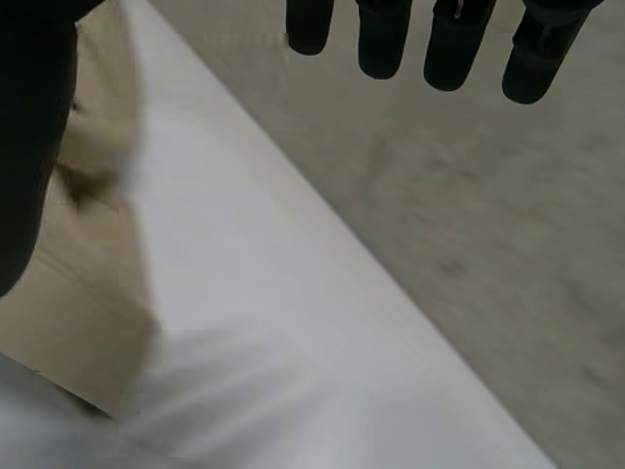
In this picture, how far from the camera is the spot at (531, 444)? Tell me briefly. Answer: The distance from the camera to the spot at (531, 444) is 634 millimetres.
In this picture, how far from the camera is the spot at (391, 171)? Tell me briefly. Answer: The distance from the camera to the spot at (391, 171) is 728 millimetres.
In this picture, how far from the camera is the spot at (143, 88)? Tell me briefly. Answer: The distance from the camera to the spot at (143, 88) is 585 millimetres.
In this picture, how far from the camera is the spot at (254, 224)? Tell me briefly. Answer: The distance from the camera to the spot at (254, 224) is 525 millimetres.
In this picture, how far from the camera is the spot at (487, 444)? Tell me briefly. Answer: The distance from the camera to the spot at (487, 444) is 537 millimetres.
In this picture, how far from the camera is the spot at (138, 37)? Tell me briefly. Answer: The distance from the camera to the spot at (138, 37) is 724 millimetres.
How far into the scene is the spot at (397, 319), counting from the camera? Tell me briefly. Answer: The estimated depth of the spot at (397, 319) from the camera is 619 millimetres.
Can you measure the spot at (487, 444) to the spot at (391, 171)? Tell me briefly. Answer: As the crow flies, the spot at (487, 444) to the spot at (391, 171) is 366 millimetres.
